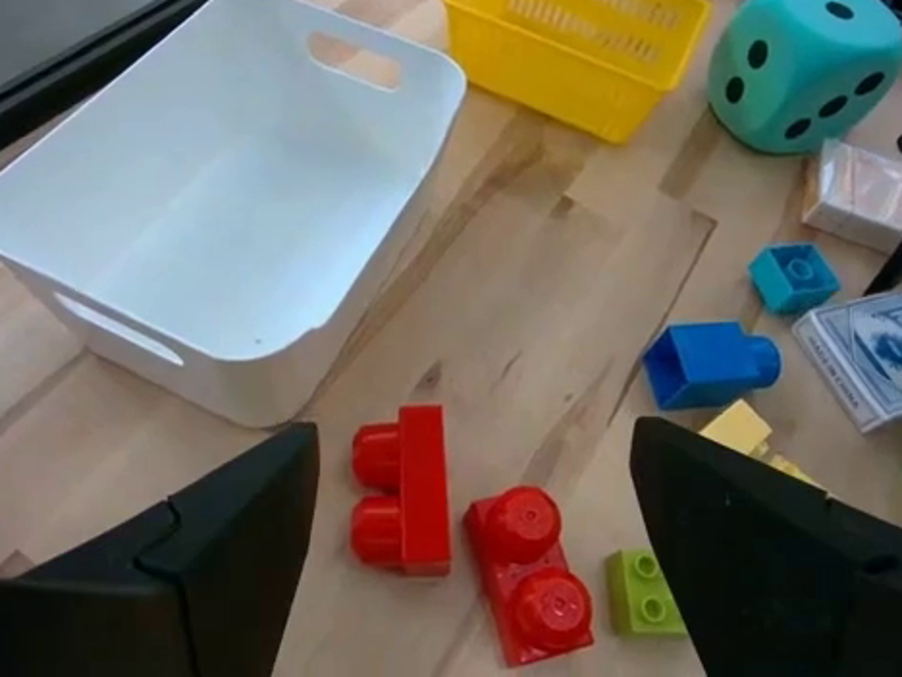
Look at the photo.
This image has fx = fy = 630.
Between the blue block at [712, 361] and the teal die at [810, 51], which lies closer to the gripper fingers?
blue block
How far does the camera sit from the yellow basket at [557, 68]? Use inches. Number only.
14.9
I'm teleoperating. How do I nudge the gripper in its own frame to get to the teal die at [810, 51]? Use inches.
right by 8.6, then up by 3.5, then forward by 11.9
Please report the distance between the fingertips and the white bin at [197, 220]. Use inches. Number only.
10.8
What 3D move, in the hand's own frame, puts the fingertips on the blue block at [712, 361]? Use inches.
right by 5.0, then down by 2.2, then forward by 6.8
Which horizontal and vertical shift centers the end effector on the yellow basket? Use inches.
right by 2.9, then up by 3.1
